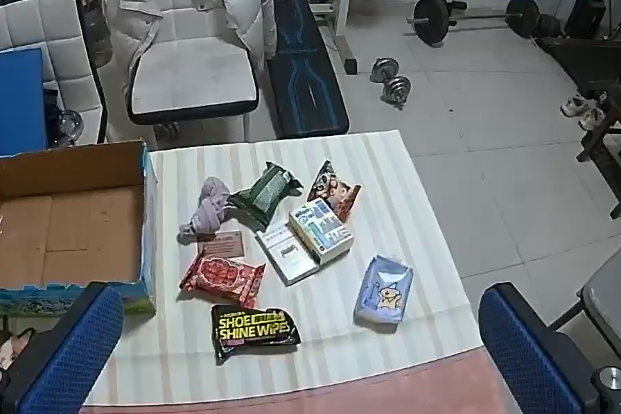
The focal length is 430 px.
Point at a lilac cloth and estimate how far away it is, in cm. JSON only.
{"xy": [213, 207], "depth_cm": 66.4}
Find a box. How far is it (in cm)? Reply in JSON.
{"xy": [51, 222], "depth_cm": 63.9}
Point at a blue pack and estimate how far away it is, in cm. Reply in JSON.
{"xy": [386, 285], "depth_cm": 61.5}
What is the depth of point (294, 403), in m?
0.506
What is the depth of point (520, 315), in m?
0.092
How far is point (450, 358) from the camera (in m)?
0.557
